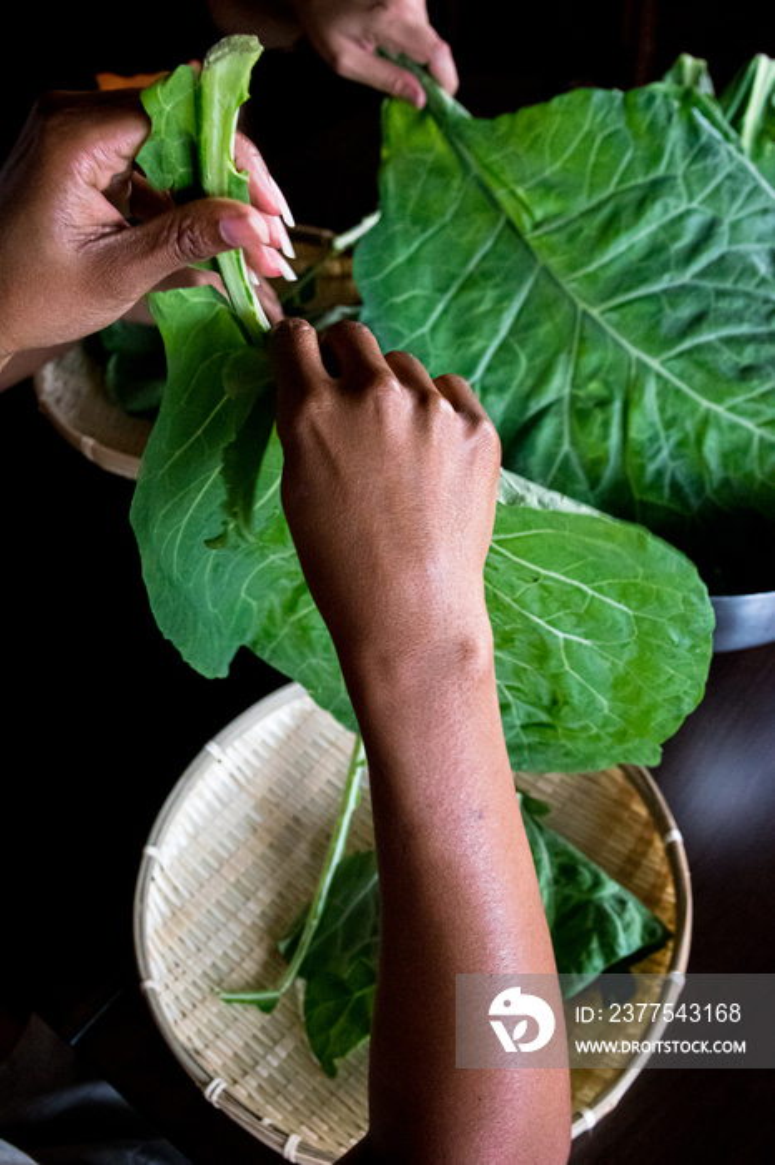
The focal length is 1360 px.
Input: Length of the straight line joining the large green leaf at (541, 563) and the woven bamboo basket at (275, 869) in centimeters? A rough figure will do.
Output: 23cm
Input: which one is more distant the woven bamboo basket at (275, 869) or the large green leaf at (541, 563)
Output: the woven bamboo basket
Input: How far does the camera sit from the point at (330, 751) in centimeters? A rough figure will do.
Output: 70cm
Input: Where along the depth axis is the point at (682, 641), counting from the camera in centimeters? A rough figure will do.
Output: 56cm
